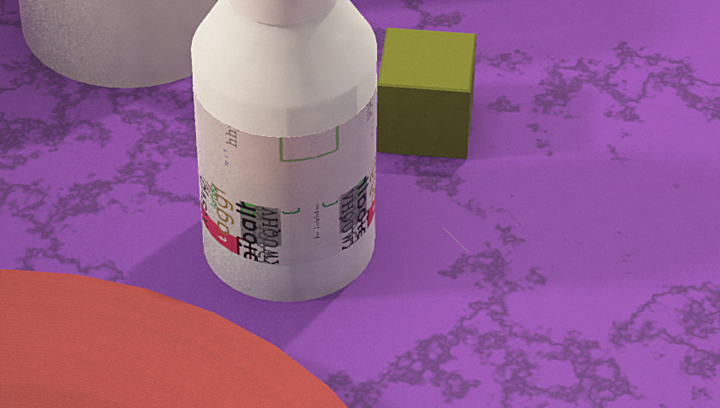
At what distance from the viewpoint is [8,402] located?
0.592 metres

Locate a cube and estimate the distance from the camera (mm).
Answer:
(425, 93), 660 mm

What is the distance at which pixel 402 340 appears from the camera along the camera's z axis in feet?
2.037

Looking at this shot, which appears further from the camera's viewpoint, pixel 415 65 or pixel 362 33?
pixel 415 65

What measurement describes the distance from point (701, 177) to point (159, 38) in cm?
17.4

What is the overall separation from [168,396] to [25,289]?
53 millimetres

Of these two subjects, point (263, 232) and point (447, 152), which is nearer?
point (263, 232)

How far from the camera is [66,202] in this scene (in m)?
0.662

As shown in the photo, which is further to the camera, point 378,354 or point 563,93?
point 563,93

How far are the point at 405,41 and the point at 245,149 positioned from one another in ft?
0.322

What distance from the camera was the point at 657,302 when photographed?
0.632 metres

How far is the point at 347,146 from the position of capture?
600 mm

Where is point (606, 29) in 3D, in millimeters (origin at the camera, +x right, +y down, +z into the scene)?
(81, -57, 724)

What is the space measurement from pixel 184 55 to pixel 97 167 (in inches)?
1.99

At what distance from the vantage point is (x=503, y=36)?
72.1 centimetres

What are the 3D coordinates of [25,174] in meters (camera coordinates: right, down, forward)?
(-0.102, -0.009, 0.671)

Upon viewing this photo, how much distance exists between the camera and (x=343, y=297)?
63.3 cm

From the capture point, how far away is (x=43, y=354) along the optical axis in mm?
597
